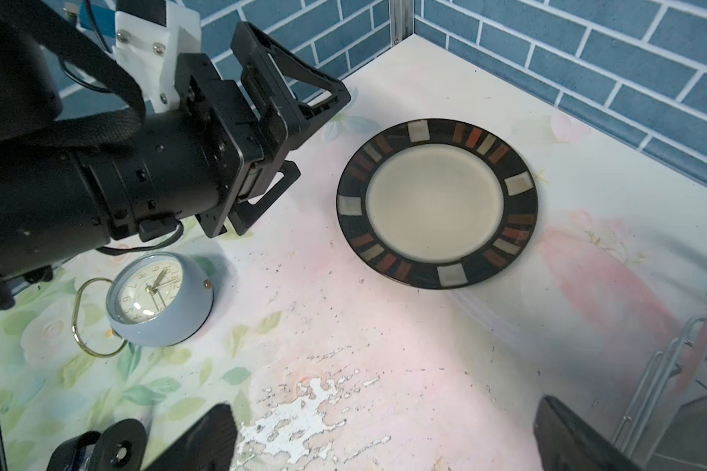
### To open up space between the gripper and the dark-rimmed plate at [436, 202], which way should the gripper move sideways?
left

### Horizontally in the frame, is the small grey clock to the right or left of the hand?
left

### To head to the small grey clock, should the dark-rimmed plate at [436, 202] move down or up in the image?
down

